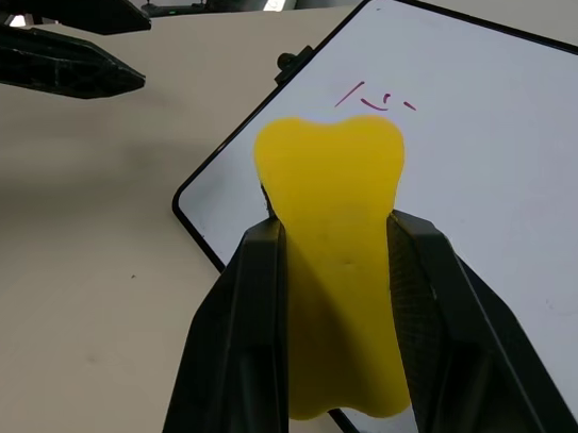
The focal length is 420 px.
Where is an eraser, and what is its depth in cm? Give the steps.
Location: (331, 256)
Endpoints: (328, 124), (335, 408)
Size in pixels = √((335 - 328)² + (408 - 124)²) = 284 px
Real size ≈ 6.3 cm
Depth = focal length · real size / size in pixels = 420 · 6.3 / 284 = 9.3 cm
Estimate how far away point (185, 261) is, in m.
0.230
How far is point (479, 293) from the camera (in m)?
0.068
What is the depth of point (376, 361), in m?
0.087
